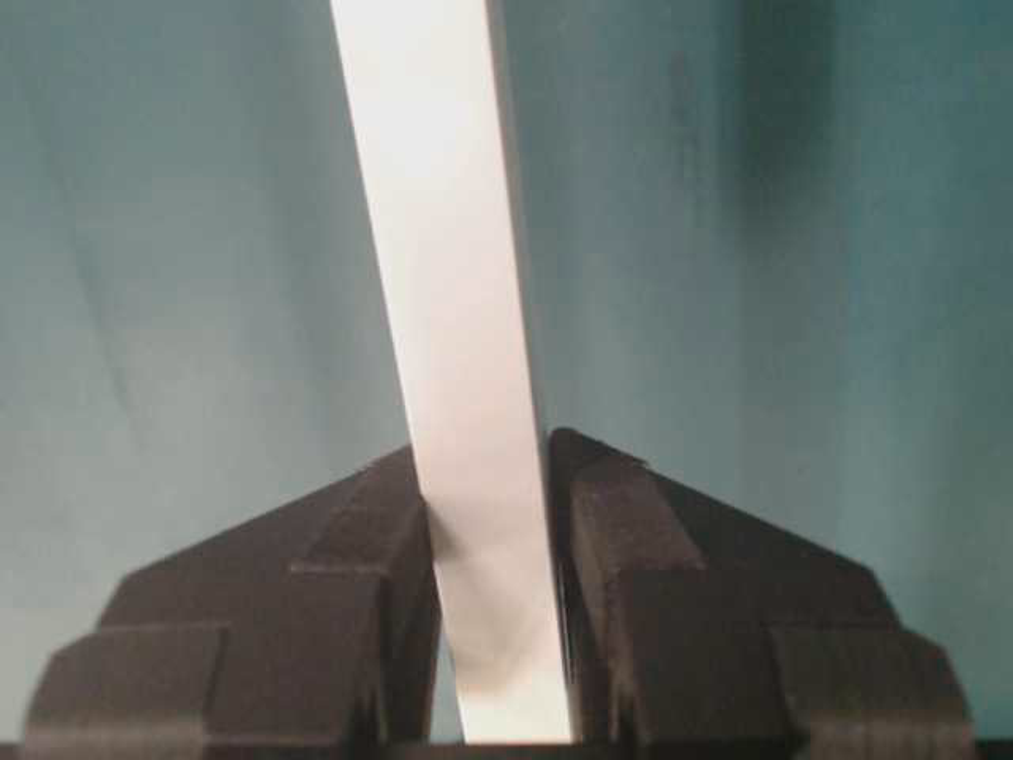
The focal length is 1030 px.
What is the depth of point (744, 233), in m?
0.328
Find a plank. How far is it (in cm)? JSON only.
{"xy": [461, 366], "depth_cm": 11.7}
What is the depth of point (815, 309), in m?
0.338
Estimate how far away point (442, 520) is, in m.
0.124
